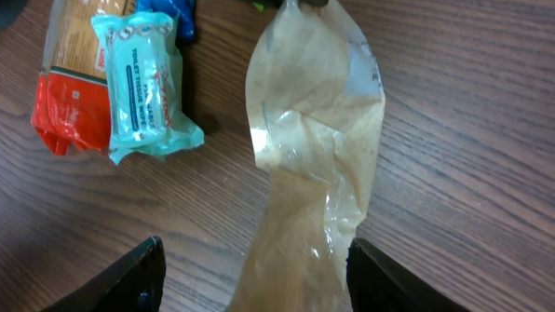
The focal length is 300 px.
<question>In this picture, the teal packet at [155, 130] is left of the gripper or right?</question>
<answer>left</answer>
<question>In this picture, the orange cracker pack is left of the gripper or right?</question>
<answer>left</answer>
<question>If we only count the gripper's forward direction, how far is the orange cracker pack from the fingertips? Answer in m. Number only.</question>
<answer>0.155</answer>
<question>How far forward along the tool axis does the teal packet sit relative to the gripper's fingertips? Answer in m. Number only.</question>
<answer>0.137</answer>
